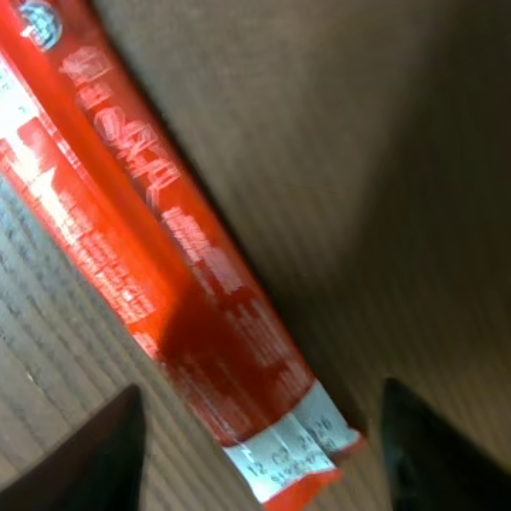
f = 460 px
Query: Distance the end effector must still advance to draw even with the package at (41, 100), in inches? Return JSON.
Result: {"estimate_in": 0.5}
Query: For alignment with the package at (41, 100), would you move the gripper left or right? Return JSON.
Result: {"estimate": "left"}
